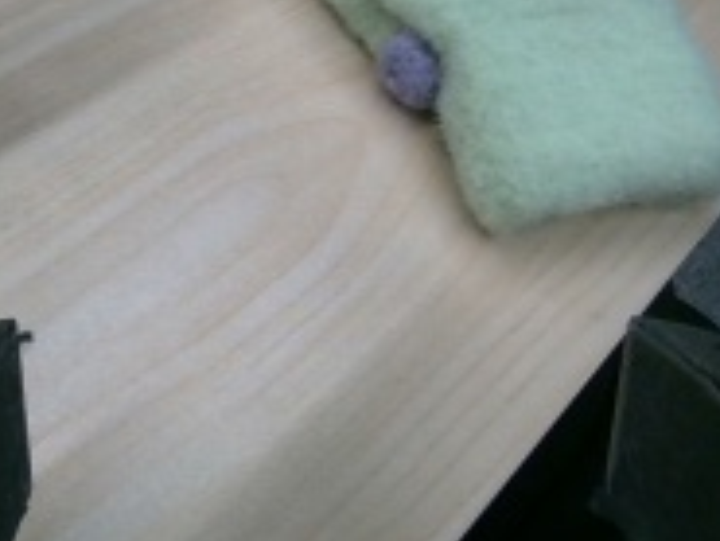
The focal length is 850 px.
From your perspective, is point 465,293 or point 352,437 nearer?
point 352,437

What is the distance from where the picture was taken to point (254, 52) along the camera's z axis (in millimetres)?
168

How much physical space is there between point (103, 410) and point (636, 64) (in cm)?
11.9

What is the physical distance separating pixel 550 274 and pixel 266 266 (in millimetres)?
55

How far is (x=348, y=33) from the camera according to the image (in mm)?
180

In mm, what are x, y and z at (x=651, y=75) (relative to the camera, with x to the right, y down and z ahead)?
(55, -37, 170)

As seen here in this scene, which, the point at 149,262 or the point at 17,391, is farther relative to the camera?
the point at 149,262

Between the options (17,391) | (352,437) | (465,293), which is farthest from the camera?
(465,293)

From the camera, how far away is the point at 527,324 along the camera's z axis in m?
0.155

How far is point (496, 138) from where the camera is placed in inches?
6.12

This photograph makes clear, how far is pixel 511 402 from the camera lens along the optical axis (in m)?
0.145

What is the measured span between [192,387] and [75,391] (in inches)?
0.69

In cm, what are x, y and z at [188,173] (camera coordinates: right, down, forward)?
(-3.1, -1.7, 14.7)

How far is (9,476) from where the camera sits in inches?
3.40

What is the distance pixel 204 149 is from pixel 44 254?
3.6 centimetres

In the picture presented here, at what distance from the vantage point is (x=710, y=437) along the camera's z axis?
0.084 metres

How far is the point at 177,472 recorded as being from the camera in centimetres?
11.9

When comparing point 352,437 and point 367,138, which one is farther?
point 367,138

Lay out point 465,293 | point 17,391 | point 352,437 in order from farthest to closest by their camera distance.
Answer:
point 465,293 → point 352,437 → point 17,391

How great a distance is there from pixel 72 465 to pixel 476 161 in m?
0.088

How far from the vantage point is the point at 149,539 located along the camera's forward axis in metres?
0.113

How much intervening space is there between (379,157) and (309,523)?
0.239ft

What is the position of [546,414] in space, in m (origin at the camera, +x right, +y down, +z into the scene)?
(0.031, 0.024, 0.147)
